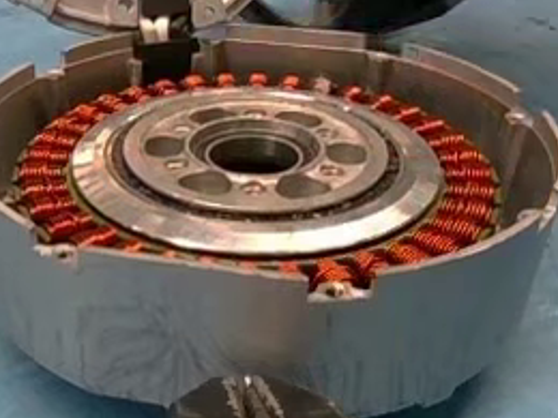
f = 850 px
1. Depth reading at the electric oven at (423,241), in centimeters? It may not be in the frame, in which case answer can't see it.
can't see it
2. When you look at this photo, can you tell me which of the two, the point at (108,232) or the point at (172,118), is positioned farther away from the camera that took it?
The point at (172,118)
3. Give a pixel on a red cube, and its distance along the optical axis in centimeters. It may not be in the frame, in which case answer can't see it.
can't see it
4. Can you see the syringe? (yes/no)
No
